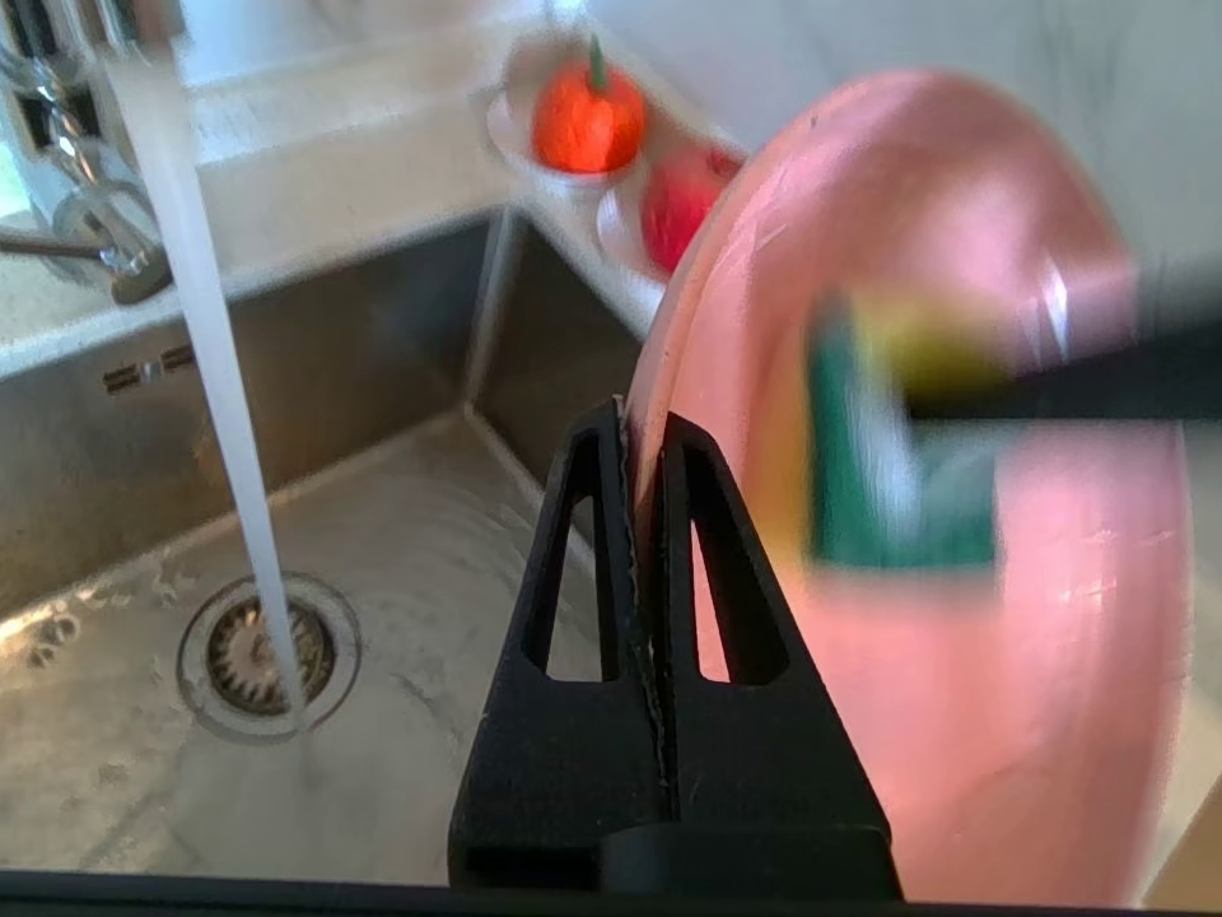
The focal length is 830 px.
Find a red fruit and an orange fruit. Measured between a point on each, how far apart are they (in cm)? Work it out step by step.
Red fruit: at (684, 204), depth ~ 50.3 cm
Orange fruit: at (586, 121), depth ~ 54.4 cm
Difference across the image ~ 8.9 cm
Depth difference = 54.4 - 50.3 = 4.1 cm
Total distance = sqrt(difference across the image**2 + depth difference**2) = sqrt(8.9**2 + 4.1**2) = 9.8 cm
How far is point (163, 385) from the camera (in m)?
0.481
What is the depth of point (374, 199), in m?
0.529
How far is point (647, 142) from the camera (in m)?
0.577
